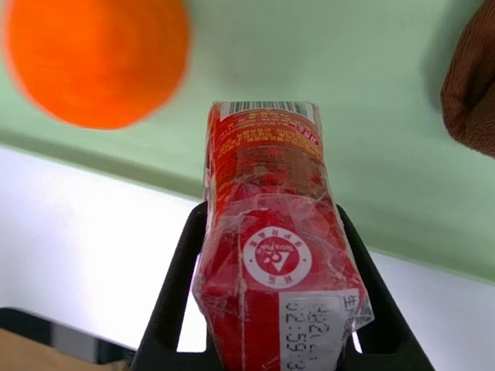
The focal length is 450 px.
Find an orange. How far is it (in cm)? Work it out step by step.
Pixel: (93, 34)
Edges: (5, 55), (187, 55)
Size in pixels = 187 - 5 = 182 px
Real size: about 7.3 cm
Depth = focal length * real size / size in pixels = 450 * 7.3 / 182 = 18.0 cm
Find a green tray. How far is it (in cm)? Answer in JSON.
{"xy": [344, 45], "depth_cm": 20.3}
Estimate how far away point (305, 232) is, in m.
0.083
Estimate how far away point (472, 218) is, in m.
0.220
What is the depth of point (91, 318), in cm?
33.2
